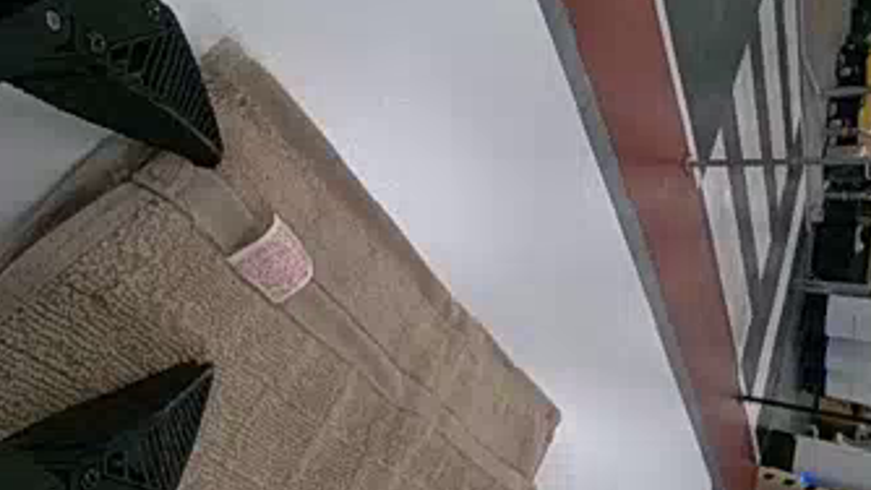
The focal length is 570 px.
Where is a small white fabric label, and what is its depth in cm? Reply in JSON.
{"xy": [272, 261], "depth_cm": 20.7}
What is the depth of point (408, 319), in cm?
26.7
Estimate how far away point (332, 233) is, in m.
0.229
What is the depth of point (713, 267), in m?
3.843
